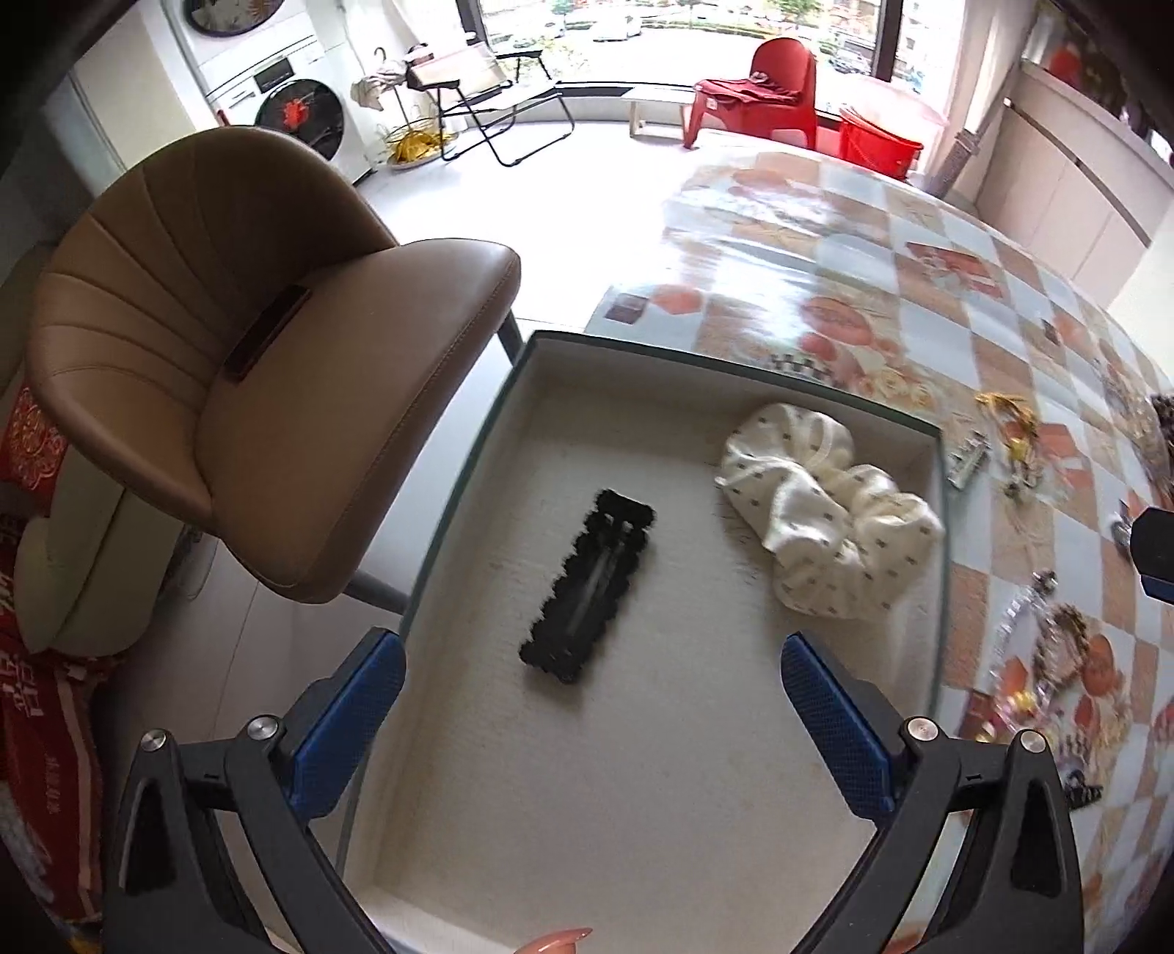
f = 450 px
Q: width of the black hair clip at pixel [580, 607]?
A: 0.026 meters
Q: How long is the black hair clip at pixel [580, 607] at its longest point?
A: 0.079 meters
